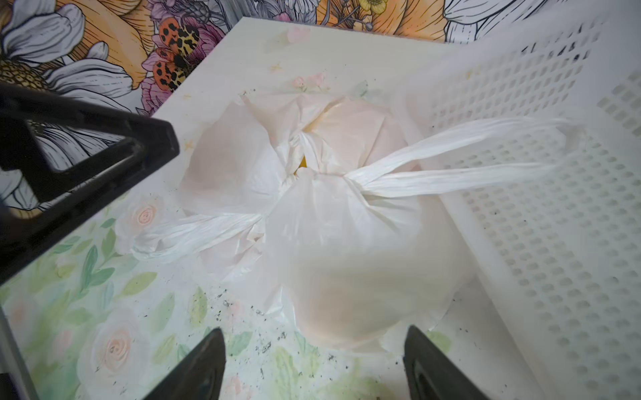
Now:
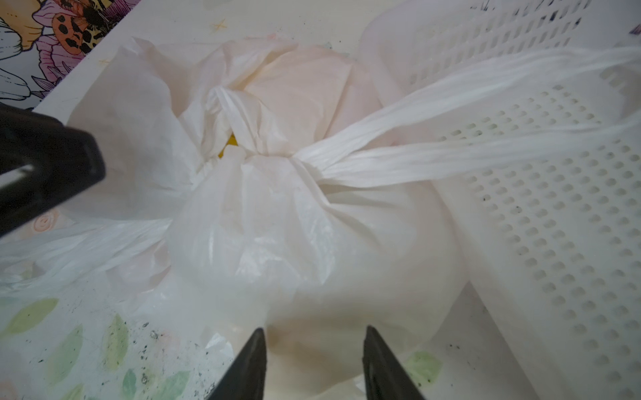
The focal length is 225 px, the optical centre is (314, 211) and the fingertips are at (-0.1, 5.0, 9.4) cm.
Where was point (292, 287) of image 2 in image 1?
[345, 252]
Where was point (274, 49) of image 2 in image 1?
[330, 101]
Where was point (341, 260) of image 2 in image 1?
[375, 238]
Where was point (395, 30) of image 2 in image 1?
[413, 87]
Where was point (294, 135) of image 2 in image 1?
[345, 162]
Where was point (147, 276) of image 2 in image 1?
[233, 254]
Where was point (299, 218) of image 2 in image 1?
[350, 213]
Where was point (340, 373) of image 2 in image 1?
[371, 326]
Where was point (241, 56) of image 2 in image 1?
[309, 107]
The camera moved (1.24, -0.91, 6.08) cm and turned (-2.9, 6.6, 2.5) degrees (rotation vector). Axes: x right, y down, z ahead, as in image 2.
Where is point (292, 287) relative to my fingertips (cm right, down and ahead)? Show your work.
Match in image 1: (345, 252)
Lens distortion: small
Corrected for the turn = (345, 252) rotated by (2.9, -6.6, -2.5) degrees = (320, 239)
Disparity in y = 239 − 287 = -48 px
Pixels from centre = 239 − 211 = 28 px
Depth = (focal length × move down − pixels from centre × move ahead) ÷ disparity = (225 × (-0.91) − 28 × 6.08) ÷ (-48) = (-204.75 − 170.24) ÷ (-48) = -374.99 ÷ (-48) = 7.8 cm
Right of the camera ≈ -0.7 cm
Down from the camera ≈ 2.5 cm
From the fingertips = (right, down, depth) − fingertips = (-0.7, 2.5, 7.8) − (-0.1, 5.0, 9.4) = (-0.6, -2.5, -1.6) cm
Is that point where the fingertips would close? no
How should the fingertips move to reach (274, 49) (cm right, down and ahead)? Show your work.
Match in image 1: (330, 101)
Lens distortion: small
Corrected for the turn = (330, 101) rotated by (2.9, -6.6, -2.5) degrees = (299, 87)
Disparity in y = 87 − 49 = 38 px
Pixels from centre = 87 − 211 = -124 px
Depth = (focal length × move down − pixels from centre × move ahead) ÷ disparity = (225 × (-0.91) − (-124) × 6.08) ÷ 38 = (-204.75 − (-753.92)) ÷ 38 = 549.17 ÷ 38 = 14.5 cm
Right of the camera ≈ -2.5 cm
Down from the camera ≈ -9.9 cm
From the fingertips = (right, down, depth) − fingertips = (-2.5, -9.9, 14.5) − (-0.1, 5.0, 9.4) = (-2.4, -14.9, 5.1) cm
Is that point where the fingertips would close? no
